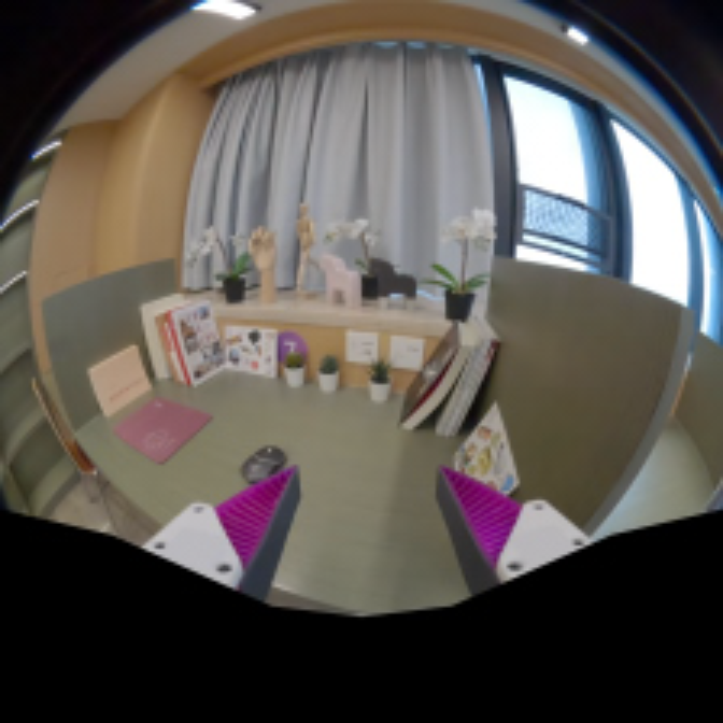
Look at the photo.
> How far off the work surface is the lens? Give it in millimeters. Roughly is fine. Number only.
395
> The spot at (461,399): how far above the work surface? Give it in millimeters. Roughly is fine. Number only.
97
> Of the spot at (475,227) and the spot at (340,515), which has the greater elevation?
spot at (475,227)
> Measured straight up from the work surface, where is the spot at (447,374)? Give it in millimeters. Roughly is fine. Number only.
154
